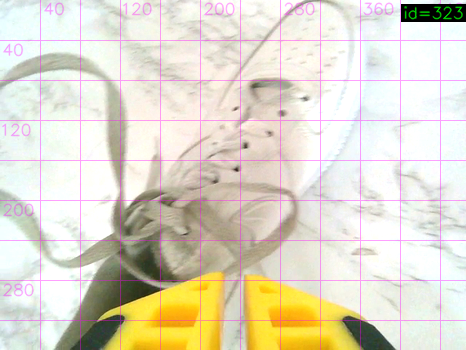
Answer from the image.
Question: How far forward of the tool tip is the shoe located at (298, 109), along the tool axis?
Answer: Estimated 3.2 inches.

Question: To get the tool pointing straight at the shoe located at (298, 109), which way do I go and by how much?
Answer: Shift 1.3 inches right and 1.6 inches up.

